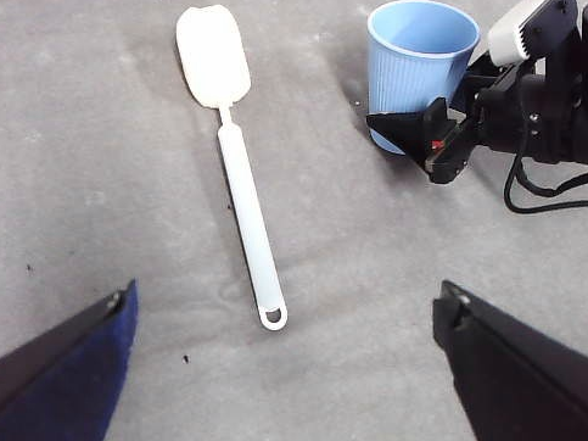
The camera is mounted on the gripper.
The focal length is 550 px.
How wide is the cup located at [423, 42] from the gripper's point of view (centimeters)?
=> 7
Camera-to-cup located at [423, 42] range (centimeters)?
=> 45
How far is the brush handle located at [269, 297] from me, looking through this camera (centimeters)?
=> 39
